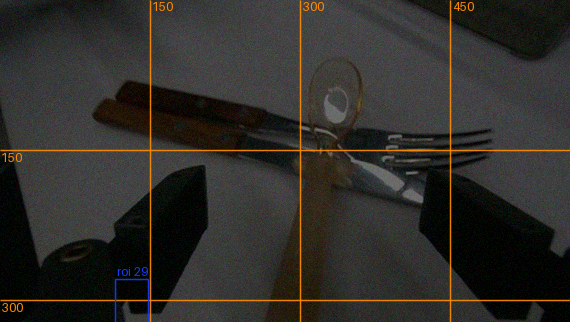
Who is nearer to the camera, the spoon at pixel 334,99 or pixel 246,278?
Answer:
Pixel 246,278.
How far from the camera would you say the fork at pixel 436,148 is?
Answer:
5 inches.
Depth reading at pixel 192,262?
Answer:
5 inches.
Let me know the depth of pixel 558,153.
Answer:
5 inches.
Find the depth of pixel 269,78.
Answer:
7 inches.
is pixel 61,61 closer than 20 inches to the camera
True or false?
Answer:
True.
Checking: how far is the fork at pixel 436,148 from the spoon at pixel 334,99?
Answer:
2 inches.
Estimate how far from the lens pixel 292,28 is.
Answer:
8 inches.
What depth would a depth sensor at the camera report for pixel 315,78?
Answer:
6 inches.
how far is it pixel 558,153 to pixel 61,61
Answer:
12 inches.
